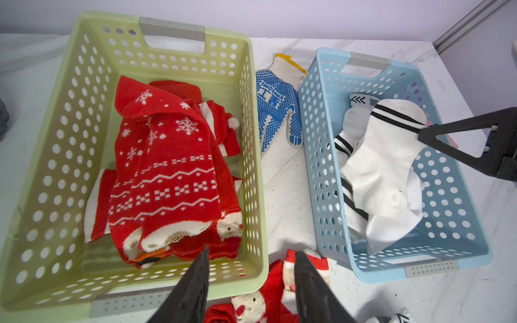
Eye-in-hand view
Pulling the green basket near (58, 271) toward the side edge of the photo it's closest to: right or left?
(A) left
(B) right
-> (A) left
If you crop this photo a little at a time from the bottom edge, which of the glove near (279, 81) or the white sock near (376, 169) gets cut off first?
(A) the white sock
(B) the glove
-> (A) the white sock
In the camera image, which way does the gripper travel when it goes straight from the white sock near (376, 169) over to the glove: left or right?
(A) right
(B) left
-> (B) left
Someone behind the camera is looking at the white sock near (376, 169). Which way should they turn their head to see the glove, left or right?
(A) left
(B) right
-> (A) left
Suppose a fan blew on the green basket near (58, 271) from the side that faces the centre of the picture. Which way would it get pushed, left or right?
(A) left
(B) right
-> (A) left
